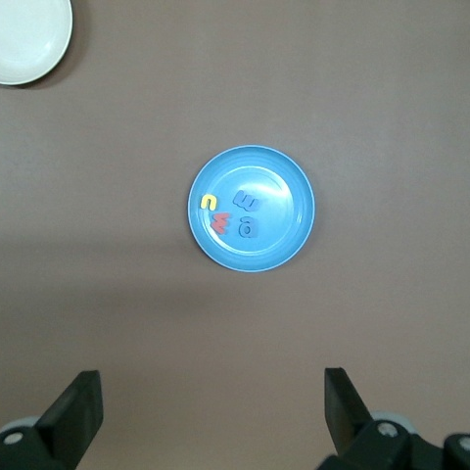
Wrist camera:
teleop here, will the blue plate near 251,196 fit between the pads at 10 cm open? Nope
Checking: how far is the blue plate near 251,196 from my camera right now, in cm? 60.8
